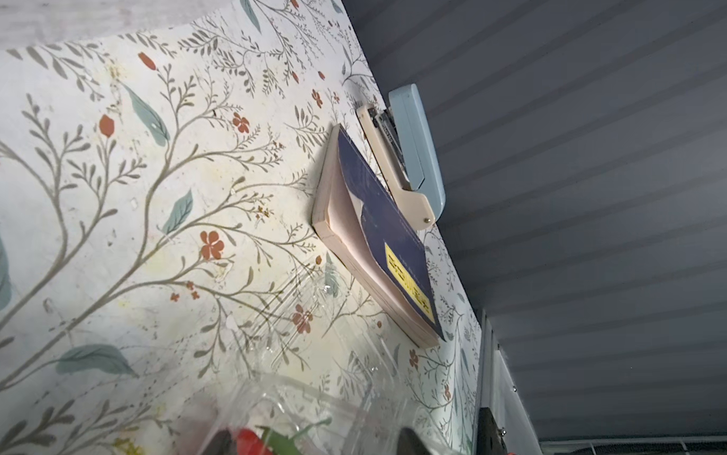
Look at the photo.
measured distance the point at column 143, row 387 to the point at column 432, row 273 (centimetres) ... 39.0
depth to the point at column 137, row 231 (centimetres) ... 14.1
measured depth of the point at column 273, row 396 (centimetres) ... 17.5
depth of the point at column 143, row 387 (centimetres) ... 12.4
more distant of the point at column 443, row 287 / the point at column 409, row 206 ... point at column 443, row 287
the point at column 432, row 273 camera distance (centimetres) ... 47.5
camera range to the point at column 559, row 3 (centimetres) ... 50.8
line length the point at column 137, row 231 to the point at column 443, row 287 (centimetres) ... 41.3
